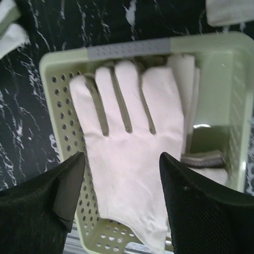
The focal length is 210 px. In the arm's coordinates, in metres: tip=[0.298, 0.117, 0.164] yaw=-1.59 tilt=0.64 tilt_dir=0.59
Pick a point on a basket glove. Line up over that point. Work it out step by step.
Basket glove: pixel (131, 132)
Going straight down, the gripper lands at: (155, 121)
Error right in the picture ≈ -0.035 m
Error up in the picture ≈ -0.025 m
Picture right, in the arm's axes = (cos(yaw), sin(yaw)) = (cos(-1.59), sin(-1.59)) = (-0.019, -1.000)
Picture up, in the arm's axes = (-sin(yaw), cos(yaw)) = (1.000, -0.019)
Move = error right · picture right + error up · picture up = -0.035 · (-0.019, -1.000) + (-0.025) · (1.000, -0.019) = (-0.024, 0.035) m
New position = tip + move = (0.298, 0.117) + (-0.024, 0.035) = (0.274, 0.152) m
Distance to move = √((-0.024)² + 0.035²) = 0.042 m
Lined up before moving (within 0.02 m)? 0.042 ≥ 0.02, so no
